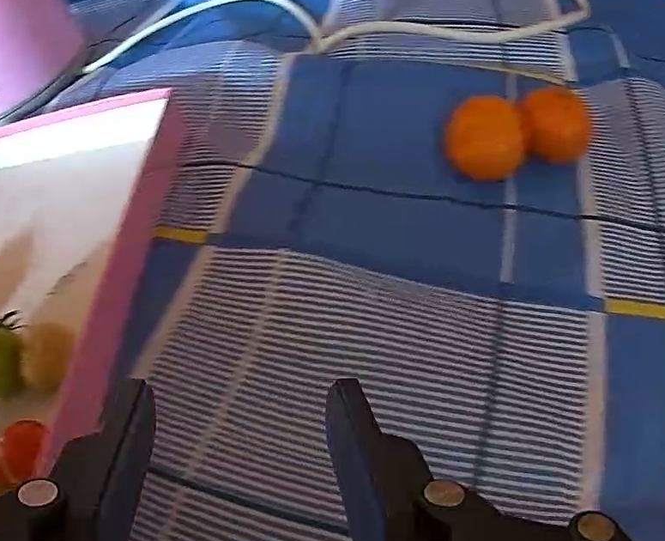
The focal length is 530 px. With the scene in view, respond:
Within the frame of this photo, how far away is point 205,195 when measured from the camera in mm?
256

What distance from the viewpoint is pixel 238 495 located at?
16.2 centimetres

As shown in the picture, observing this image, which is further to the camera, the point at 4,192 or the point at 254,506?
the point at 4,192

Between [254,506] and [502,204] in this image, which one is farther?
[502,204]

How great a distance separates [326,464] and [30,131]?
268 mm

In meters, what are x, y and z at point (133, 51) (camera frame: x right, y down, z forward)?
(-0.151, -0.173, 0.367)

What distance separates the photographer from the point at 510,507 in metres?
0.15

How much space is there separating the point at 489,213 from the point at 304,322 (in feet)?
0.32

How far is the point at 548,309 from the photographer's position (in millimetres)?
197

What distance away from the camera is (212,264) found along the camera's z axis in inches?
8.98

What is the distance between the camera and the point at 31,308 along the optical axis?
220mm

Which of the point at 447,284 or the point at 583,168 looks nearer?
the point at 447,284

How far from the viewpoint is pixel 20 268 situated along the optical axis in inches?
9.39

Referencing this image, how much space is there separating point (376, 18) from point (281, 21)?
2.94 inches

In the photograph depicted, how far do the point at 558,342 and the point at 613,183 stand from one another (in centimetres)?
9.7

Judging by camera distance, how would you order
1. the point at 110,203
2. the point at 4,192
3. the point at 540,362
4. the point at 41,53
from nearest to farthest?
the point at 540,362 < the point at 110,203 < the point at 4,192 < the point at 41,53

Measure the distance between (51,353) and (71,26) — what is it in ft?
1.00

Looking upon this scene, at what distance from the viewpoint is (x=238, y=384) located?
0.625ft

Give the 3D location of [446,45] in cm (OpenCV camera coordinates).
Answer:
(7.5, -13.7, 30.3)

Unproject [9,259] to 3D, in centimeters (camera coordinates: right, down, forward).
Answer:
(-17.0, -0.5, 24.4)

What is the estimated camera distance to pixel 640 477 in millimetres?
149

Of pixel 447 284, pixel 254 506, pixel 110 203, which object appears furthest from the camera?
pixel 110 203

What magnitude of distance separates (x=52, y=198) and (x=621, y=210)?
299 millimetres
